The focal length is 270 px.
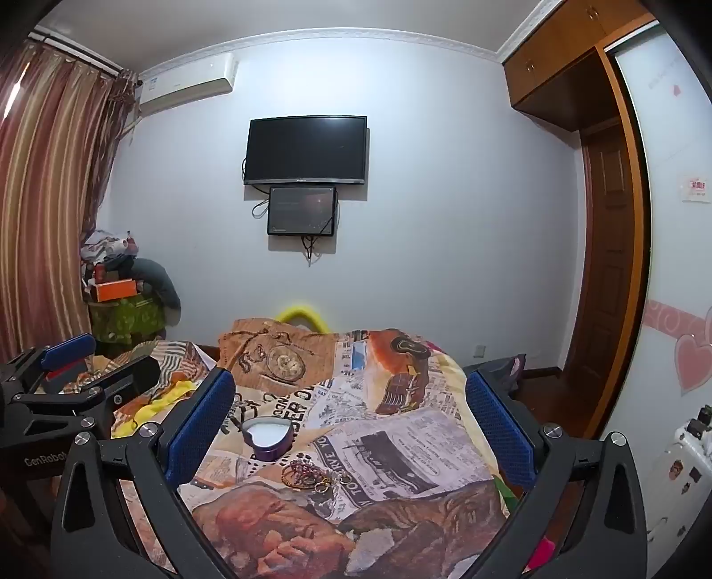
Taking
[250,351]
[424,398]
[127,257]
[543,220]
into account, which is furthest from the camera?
[543,220]

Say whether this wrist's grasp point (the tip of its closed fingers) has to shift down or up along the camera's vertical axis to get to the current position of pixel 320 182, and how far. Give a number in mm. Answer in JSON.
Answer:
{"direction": "up", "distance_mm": 678}

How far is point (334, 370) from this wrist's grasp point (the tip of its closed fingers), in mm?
772

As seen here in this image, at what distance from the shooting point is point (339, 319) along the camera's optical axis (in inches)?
66.66

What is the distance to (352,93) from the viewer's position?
4.635ft

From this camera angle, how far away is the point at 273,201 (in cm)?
148.7

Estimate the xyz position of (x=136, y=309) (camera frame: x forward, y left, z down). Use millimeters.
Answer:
(1362, 1332, 93)

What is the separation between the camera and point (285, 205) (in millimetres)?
1490

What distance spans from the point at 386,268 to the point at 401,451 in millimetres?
1290

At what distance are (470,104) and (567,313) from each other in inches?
67.71

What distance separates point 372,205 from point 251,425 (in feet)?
4.530

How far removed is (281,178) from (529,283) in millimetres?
1774

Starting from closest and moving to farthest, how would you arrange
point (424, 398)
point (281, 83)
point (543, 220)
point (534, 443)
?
1. point (534, 443)
2. point (424, 398)
3. point (281, 83)
4. point (543, 220)

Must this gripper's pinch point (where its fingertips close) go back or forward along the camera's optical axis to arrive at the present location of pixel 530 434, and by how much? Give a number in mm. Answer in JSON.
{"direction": "back", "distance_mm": 65}

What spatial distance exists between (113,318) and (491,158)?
2632 mm

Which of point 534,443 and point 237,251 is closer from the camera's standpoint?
point 534,443

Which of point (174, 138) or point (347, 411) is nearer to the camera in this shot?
point (347, 411)

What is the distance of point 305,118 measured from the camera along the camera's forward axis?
1385 millimetres

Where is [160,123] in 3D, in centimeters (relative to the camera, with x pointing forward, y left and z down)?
(143.5, 144.0, -131.5)

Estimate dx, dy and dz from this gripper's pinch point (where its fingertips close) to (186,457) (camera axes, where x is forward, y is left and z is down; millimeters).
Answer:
(-64, 52, 15)

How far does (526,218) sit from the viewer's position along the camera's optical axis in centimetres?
153.9

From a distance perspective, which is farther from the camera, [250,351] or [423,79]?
[423,79]

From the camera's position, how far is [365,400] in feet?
2.078

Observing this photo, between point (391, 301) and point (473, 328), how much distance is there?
1.987 feet

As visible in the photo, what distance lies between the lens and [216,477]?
332 mm

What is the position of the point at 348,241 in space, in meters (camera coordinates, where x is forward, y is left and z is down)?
(1.600, -0.007, -0.314)

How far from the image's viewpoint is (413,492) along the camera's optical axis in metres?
0.302
